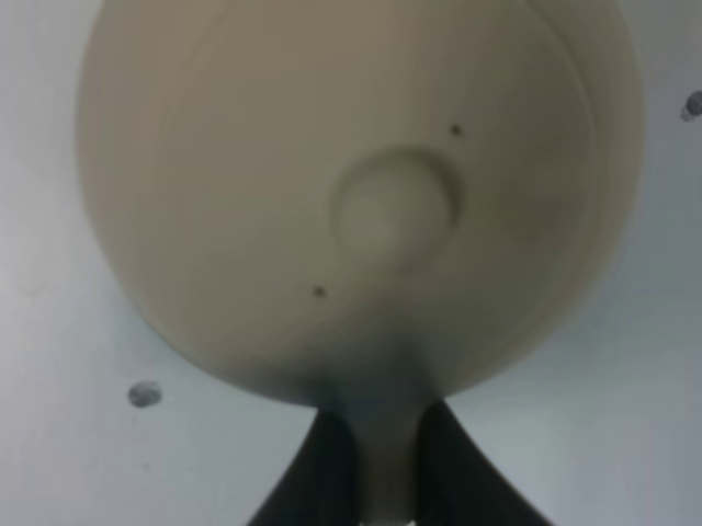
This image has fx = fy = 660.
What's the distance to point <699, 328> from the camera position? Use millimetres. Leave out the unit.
175

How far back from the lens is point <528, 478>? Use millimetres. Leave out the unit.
175

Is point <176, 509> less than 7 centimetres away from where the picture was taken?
No.

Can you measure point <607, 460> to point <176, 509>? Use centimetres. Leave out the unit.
11.2

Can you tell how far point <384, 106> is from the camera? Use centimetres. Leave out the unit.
13.2

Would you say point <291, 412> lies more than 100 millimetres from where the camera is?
Yes.

